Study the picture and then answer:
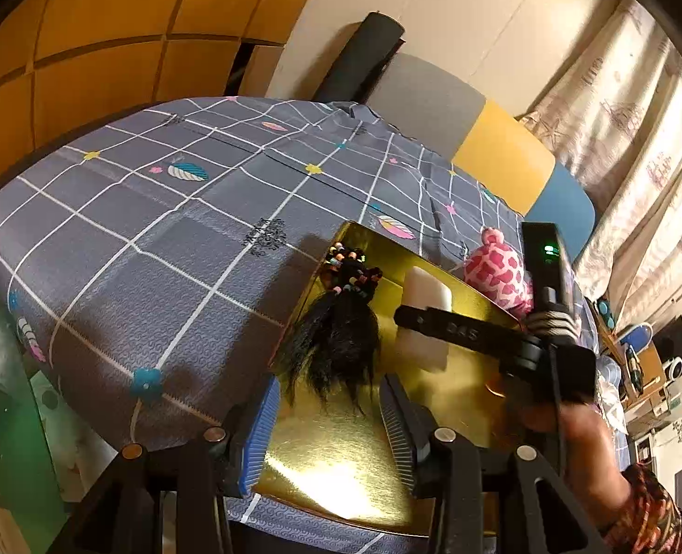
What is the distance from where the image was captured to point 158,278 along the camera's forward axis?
0.714 ft

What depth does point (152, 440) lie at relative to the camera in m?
0.137

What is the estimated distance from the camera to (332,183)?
1.515 feet

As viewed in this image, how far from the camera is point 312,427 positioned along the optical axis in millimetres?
191

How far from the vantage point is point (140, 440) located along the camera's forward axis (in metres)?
0.132

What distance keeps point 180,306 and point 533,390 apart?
265mm

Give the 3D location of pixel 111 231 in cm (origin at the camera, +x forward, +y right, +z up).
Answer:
(22.2, -23.5, 5.4)

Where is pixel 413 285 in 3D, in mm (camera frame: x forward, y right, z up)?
(274, 71, -8)

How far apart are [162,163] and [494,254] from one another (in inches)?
18.75

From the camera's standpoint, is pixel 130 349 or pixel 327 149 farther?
pixel 327 149

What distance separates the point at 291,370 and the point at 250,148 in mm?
395

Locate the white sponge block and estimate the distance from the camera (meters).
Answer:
(427, 290), 0.269 meters

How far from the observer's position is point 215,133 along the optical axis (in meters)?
0.439

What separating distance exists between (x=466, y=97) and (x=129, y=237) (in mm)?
1110

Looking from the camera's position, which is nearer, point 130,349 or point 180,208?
point 130,349

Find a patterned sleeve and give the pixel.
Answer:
[652, 527]

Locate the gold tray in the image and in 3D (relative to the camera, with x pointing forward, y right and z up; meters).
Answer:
(335, 467), at (0.176, -0.002, -0.139)

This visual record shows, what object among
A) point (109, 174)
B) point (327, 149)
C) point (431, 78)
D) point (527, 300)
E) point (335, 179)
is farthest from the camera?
point (431, 78)

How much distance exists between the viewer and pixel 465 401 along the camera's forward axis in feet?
0.878

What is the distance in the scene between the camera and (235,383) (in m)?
0.192
